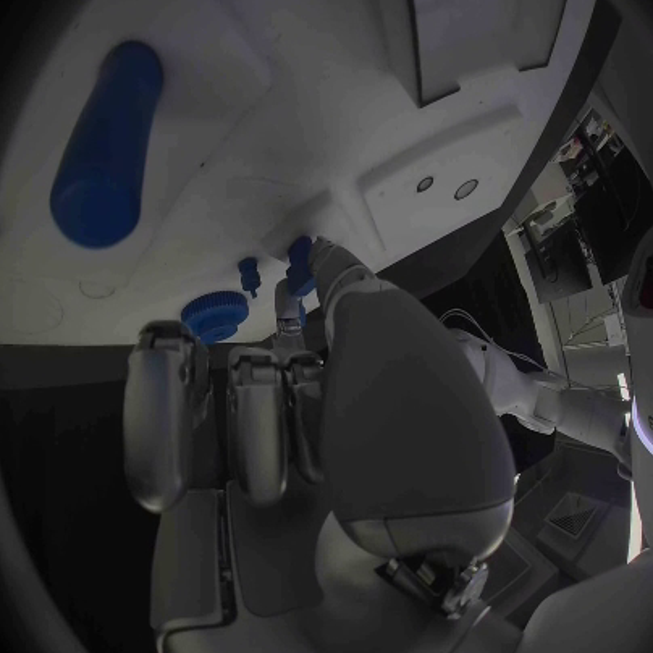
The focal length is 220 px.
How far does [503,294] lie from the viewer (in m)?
1.123

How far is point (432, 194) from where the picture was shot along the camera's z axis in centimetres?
13.7

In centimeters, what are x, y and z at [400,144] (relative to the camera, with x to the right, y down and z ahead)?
(3.9, -7.9, 9.8)

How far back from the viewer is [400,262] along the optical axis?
27.0 centimetres

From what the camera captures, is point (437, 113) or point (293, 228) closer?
point (437, 113)

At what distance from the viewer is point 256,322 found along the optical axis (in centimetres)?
26.4

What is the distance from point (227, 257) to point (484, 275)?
1.547 m

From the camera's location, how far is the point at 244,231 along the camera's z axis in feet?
0.392

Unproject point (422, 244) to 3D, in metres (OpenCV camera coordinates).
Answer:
(0.112, -0.077, 0.233)

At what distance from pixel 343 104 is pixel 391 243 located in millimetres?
134

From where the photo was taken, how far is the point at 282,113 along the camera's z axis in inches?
2.63

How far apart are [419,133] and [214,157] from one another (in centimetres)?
10.1

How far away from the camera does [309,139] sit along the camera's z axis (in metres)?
0.082

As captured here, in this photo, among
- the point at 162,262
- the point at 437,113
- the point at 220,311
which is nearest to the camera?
the point at 437,113

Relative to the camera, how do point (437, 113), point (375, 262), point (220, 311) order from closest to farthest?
point (437, 113) < point (220, 311) < point (375, 262)

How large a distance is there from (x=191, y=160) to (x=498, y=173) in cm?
21.3

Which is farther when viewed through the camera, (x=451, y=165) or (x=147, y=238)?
(x=451, y=165)

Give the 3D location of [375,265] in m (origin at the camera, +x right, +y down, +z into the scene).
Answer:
(0.056, -0.056, 0.241)

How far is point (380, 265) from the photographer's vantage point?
9.87 inches

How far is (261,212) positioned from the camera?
0.366 feet

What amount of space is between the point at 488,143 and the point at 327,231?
12.0 cm

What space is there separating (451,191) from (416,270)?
0.669ft

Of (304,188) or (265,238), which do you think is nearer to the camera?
(304,188)
